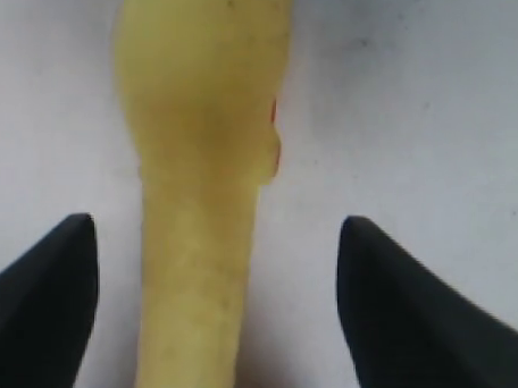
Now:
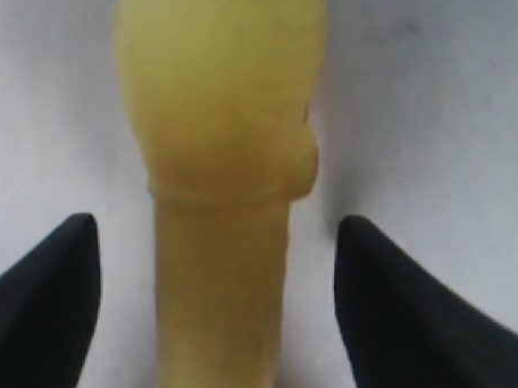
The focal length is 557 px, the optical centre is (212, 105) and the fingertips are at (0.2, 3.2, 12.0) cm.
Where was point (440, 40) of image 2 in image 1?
[388, 55]
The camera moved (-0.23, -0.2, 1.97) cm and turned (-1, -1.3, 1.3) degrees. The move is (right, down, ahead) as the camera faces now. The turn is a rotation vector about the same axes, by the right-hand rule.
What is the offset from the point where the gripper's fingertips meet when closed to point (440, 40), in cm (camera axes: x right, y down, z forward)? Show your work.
Match in image 1: (388, 55)
Lens distortion: small
Corrected for the turn = (388, 55) rotated by (1, 1.3, -1.3) degrees = (401, 41)
Shift in x = 401 - 440 = -39 px
Pixels from centre = 401 - 212 = 189 px
Depth = (focal length × move right - pixels from centre × move ahead) / shift = (557 × (-0.23) - 189 × 1.97) / (-39) = (-128.11 - 372.33) / (-39) = -500.44 / (-39) = 12.8 cm
Right of the camera = (x - centre x) × depth / focal length = (440 - 212) × 12.8 / 557 = 5.2 cm
Down from the camera = (y - centre y) × depth / focal length = (40 - 105) × 12.8 / 557 = -1.5 cm
From the fingertips = (right, down, depth) - fingertips = (5.2, -1.5, 12.8) - (0.2, 3.2, 12.0) = (5.0, -4.7, 0.8) cm
Between the fingers? no
